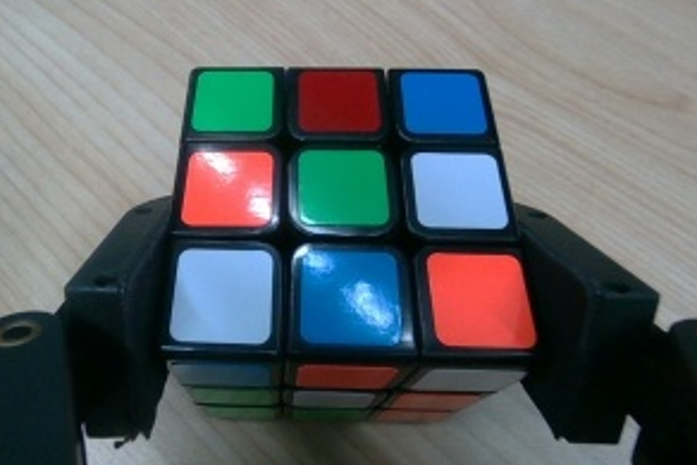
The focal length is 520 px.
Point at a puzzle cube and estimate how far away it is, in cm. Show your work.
Position in the image: (349, 311)
Endpoints: (174, 242), (517, 246)
Size in pixels = sqrt((517 - 174)^2 + (246 - 242)^2) = 343 px
Actual size: about 4.8 cm
Depth = focal length * actual size / size in pixels = 520 * 4.8 / 343 = 7.3 cm
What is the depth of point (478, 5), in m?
0.185
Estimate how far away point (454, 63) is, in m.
0.172
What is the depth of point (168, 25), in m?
0.183
